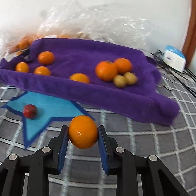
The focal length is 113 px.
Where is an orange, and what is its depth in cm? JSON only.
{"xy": [83, 134], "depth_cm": 10.2}
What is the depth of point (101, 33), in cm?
32.7
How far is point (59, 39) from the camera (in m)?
0.319
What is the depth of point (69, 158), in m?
0.127
